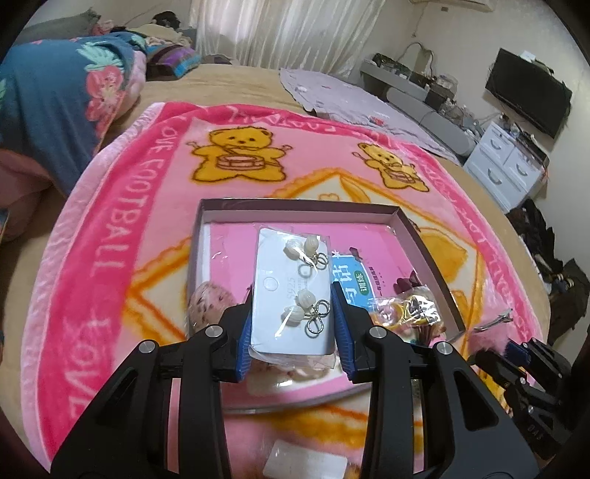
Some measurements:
The shallow box near x=298, y=206 and the pink bear blanket near x=121, y=228 sit about 9.6 in from each other.
The true width of the white earring card near x=291, y=291 is 1.4 in.
From the viewpoint of this photo, the white earring card near x=291, y=291 is 4.1 in away.
Relative to the camera, the shallow box near x=298, y=206 sits at a depth of 11.8 in.
